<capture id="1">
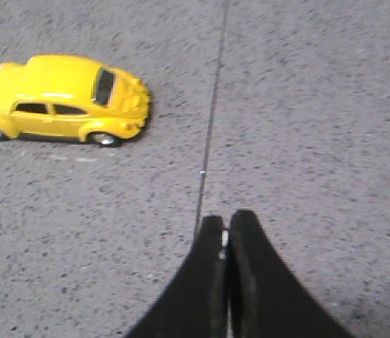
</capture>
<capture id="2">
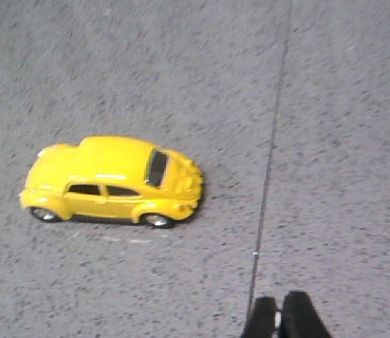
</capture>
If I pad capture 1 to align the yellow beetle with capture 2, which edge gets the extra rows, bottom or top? top
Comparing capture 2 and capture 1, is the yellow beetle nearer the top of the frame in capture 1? yes
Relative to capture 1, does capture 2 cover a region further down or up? up
